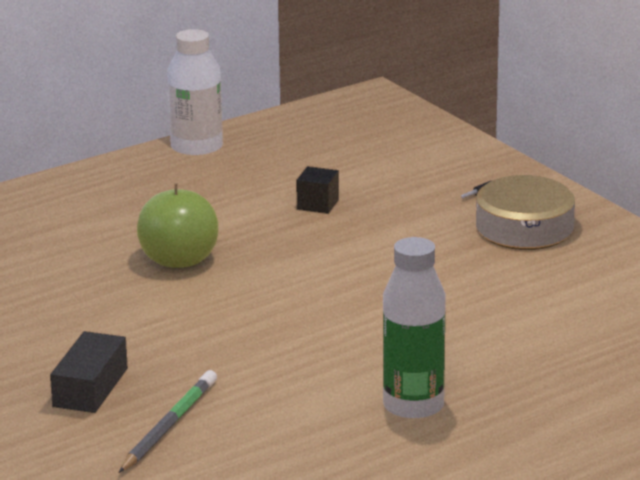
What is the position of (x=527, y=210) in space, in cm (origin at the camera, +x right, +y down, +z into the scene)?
(17.7, -2.5, 195.6)

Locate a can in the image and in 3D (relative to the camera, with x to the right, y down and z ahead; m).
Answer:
(525, 212), at (0.175, -0.023, 1.953)

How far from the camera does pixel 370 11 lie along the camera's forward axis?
5.07 m

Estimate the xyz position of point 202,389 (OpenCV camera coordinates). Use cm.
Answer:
(-9.0, 11.4, 175.1)

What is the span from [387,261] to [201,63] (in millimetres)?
297

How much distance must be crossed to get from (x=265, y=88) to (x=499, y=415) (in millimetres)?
858

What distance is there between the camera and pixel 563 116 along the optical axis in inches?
92.14

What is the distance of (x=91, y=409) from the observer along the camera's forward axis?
1.73 m

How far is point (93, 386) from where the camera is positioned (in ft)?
5.66

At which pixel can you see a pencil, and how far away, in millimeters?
[169, 420], 1708 millimeters

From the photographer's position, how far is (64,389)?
5.687ft

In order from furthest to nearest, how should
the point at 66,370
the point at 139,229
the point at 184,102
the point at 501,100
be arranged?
the point at 501,100 → the point at 184,102 → the point at 139,229 → the point at 66,370

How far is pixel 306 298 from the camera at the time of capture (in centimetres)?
189.4

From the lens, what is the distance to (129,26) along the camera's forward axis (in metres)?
2.38

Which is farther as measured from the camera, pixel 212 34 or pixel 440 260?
pixel 212 34

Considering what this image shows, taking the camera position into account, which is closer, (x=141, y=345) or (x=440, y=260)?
(x=141, y=345)

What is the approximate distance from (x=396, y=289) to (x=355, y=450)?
0.12 meters

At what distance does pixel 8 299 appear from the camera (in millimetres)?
1899

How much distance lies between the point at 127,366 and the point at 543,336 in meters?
0.33
